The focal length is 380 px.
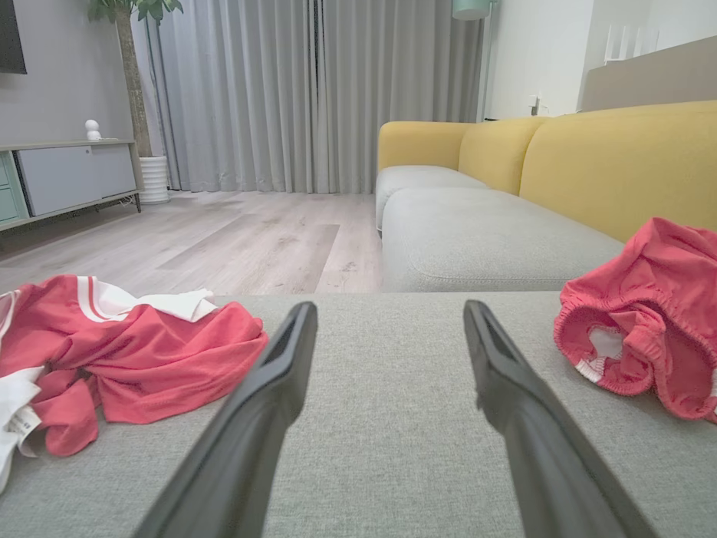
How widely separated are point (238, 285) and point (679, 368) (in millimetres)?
1453

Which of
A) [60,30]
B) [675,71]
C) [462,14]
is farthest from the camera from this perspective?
[462,14]

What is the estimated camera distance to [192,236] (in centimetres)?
221.4

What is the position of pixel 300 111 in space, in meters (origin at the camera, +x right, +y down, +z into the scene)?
(-0.529, -1.467, 3.589)

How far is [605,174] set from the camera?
1011 millimetres

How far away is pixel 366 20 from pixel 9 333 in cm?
377.7

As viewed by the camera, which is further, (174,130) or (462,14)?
(174,130)

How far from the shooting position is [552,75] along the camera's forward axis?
77.51 inches

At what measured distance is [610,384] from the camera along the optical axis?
270 mm

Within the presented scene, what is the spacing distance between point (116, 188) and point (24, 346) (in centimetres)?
266.9

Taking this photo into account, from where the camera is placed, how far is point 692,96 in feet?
3.480

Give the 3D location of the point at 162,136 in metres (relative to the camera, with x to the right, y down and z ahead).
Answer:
(-1.841, -1.242, 3.682)

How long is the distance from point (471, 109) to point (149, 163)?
2808 mm

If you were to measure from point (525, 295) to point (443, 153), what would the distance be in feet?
8.222

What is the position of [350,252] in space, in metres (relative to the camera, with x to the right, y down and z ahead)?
(-0.039, -0.086, 1.936)

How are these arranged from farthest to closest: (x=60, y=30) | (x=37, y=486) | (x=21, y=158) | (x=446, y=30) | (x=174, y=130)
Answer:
1. (x=174, y=130)
2. (x=446, y=30)
3. (x=60, y=30)
4. (x=21, y=158)
5. (x=37, y=486)

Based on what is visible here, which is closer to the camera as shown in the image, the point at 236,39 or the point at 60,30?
the point at 60,30

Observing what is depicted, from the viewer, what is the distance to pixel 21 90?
2.237m

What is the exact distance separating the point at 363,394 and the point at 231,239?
2.014 m

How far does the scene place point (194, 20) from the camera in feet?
11.130

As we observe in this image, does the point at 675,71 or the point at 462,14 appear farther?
the point at 462,14

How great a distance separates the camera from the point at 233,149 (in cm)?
372.7

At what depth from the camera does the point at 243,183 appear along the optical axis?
12.532 ft
